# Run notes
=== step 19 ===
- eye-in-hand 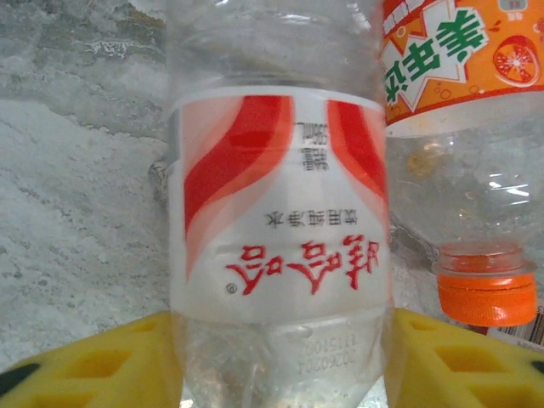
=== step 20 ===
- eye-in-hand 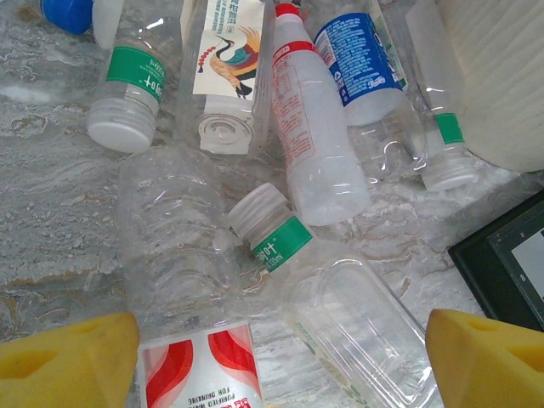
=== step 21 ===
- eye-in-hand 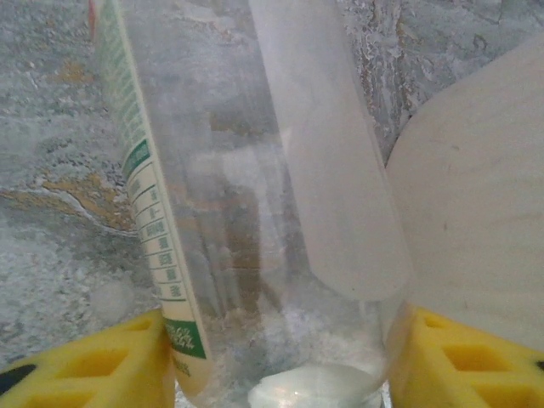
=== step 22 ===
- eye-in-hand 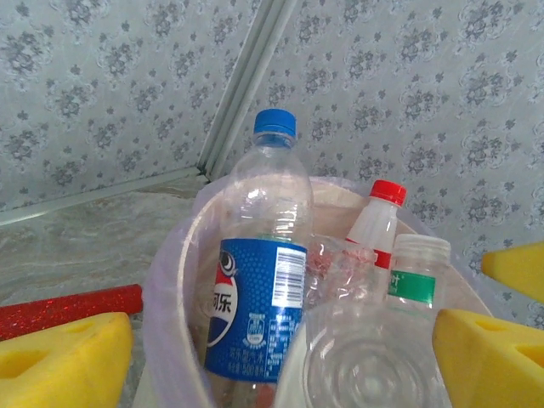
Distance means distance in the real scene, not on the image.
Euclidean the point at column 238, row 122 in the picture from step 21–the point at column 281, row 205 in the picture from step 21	3.7 centimetres
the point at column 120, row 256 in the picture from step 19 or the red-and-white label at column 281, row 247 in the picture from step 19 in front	the red-and-white label at column 281, row 247 in the picture from step 19
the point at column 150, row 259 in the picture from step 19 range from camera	12.3 centimetres
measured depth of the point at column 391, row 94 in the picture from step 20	26.7 centimetres
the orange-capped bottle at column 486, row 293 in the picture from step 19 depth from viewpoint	11.0 centimetres
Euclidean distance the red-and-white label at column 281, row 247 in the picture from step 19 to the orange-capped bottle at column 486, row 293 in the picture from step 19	8.3 centimetres
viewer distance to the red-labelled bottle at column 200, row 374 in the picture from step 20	15.5 centimetres
